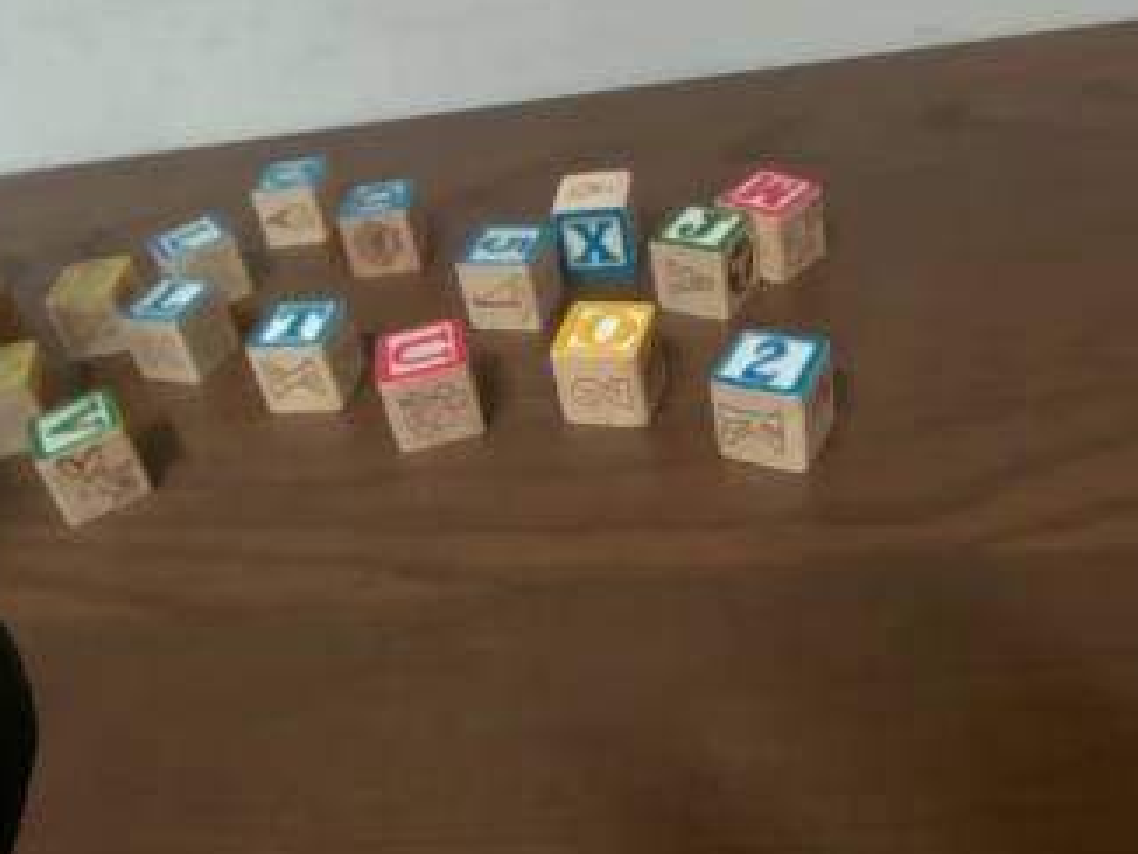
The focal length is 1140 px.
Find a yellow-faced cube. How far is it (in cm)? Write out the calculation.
Pixel: (99, 281)
Endpoints: (88, 259), (100, 356)
Size in the image = sqrt((100 - 88)**2 + (356 - 259)**2) = 98 px
True size ~ 4.2 cm
Depth = focal length * true size / size in the image = 1140 * 4.2 / 98 = 48.9 cm
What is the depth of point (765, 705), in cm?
28.0
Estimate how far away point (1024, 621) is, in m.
0.288
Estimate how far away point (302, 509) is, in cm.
37.4
